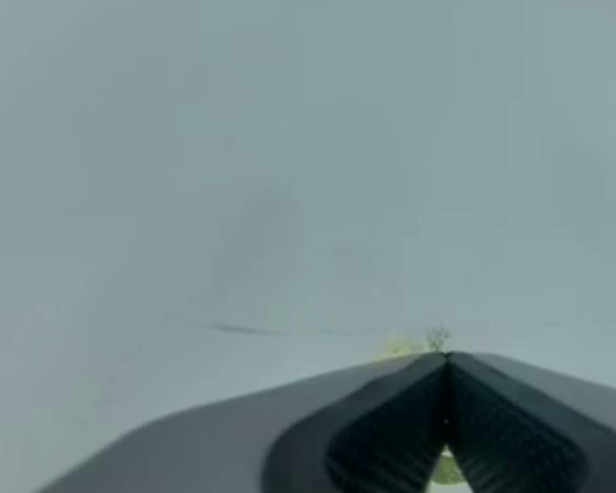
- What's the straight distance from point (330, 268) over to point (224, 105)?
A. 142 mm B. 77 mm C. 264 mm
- C
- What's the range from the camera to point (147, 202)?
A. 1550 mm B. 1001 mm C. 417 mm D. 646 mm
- C
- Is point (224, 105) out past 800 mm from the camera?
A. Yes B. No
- B
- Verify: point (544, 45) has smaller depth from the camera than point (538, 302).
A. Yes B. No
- B
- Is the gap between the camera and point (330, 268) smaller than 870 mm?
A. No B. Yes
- B
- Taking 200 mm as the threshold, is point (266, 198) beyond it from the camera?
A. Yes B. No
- A
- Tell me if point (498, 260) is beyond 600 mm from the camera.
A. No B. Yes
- A
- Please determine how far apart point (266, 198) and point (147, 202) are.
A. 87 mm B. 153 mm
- B
